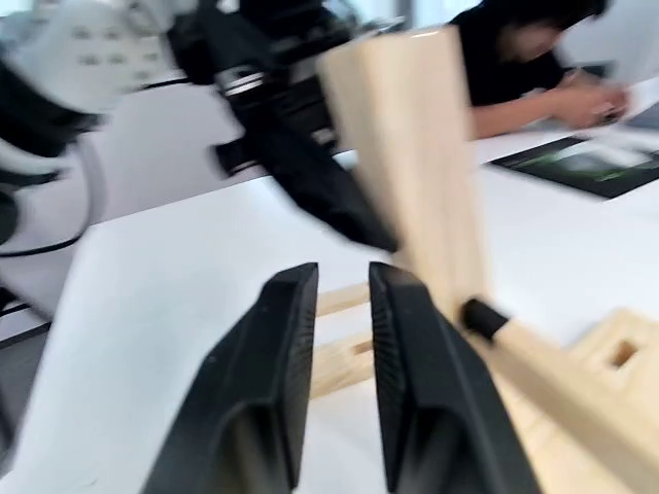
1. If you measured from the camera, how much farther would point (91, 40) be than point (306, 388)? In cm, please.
10.3
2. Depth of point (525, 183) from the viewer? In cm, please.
53.9
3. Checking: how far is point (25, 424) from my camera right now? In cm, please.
25.4
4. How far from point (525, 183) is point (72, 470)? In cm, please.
66.9
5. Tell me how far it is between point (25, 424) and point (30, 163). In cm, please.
21.4
